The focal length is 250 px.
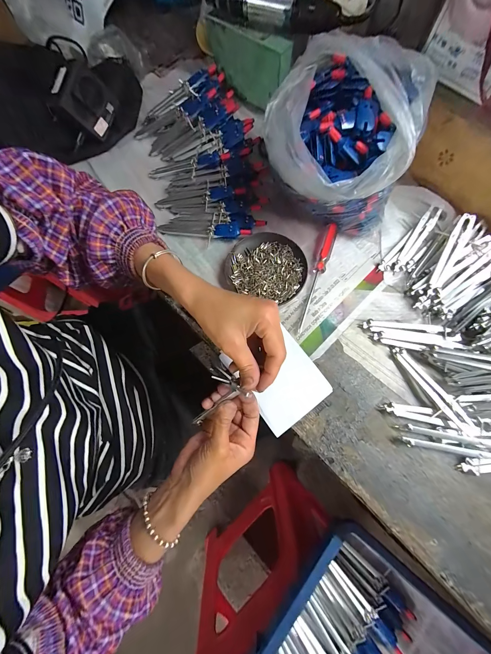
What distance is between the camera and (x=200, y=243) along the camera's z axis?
15.60 inches

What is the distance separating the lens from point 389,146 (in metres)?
0.28

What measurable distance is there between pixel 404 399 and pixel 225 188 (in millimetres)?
404

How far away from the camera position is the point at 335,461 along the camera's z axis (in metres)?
0.30

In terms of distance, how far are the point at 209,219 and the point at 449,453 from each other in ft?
1.49

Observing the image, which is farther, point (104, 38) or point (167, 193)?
point (104, 38)

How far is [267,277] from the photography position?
14.35 inches

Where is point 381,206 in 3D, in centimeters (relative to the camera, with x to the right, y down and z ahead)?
(19.3, -17.1, 35.4)

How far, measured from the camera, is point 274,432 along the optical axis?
0.32 m

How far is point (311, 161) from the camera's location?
287 millimetres

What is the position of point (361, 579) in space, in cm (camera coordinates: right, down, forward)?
(17.9, 38.9, 38.5)

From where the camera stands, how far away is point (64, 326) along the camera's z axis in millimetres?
388

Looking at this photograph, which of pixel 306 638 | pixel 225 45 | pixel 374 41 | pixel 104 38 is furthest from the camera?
pixel 104 38

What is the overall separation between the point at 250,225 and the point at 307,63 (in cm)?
20.3

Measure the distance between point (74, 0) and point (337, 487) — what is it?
1.32 metres

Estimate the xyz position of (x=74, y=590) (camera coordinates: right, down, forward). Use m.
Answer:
(-0.164, 0.254, 0.240)

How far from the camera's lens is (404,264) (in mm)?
370

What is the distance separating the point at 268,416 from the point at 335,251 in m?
0.27

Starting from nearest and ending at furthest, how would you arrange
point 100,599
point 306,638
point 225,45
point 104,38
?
1. point 100,599
2. point 306,638
3. point 225,45
4. point 104,38

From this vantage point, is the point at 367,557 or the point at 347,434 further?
the point at 367,557

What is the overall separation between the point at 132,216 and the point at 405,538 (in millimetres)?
466

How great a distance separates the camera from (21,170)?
0.743 feet

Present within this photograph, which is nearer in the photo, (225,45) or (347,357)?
(347,357)
